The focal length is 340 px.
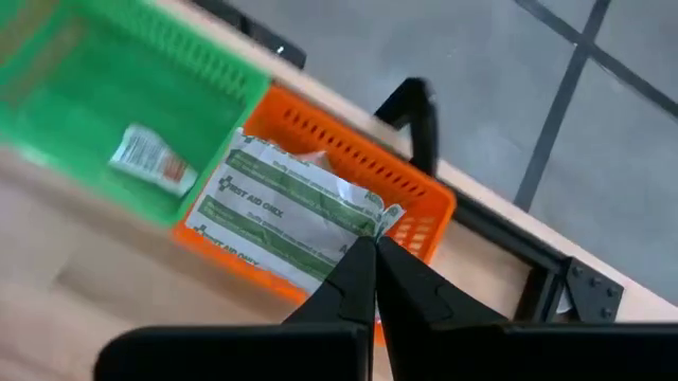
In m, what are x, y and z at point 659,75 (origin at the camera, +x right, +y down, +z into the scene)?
(1.499, -0.550, 1.626)

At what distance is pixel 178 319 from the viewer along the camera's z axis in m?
0.240

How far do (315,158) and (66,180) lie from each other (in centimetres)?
17.3

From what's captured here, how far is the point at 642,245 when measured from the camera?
4.732ft

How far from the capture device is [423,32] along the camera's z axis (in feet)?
4.385

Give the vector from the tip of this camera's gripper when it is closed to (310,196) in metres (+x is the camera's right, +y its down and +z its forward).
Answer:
(-0.022, -0.017, 0.003)

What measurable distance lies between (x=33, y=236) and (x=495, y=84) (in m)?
1.488

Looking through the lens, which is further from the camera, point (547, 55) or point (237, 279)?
point (547, 55)

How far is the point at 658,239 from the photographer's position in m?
1.468

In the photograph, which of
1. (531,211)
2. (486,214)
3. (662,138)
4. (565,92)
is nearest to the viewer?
(486,214)

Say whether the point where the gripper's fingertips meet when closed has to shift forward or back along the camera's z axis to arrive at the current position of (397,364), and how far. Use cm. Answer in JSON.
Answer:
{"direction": "back", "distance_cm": 3.1}

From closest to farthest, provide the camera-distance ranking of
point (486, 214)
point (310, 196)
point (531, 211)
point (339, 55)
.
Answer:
point (310, 196), point (486, 214), point (339, 55), point (531, 211)

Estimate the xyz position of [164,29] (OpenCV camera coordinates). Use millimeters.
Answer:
(-118, -106, 222)

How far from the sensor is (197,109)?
25.9 cm

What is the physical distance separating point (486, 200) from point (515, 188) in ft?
3.810

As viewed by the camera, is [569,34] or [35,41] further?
[569,34]

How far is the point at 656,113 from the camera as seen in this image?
1580 mm

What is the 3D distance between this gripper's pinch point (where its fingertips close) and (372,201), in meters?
0.015

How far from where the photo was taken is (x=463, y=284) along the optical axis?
294 millimetres

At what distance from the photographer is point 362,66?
125.2 centimetres

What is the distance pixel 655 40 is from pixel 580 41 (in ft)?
1.523

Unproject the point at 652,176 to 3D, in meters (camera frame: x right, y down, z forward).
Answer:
(1.366, -0.064, 1.514)

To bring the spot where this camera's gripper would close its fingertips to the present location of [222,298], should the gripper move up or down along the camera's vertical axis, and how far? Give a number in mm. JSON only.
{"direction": "down", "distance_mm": 60}

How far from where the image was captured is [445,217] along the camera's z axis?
0.236 metres

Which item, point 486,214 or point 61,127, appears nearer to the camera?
point 61,127

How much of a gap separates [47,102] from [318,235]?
0.807 ft

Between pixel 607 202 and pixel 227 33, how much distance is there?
5.502 ft
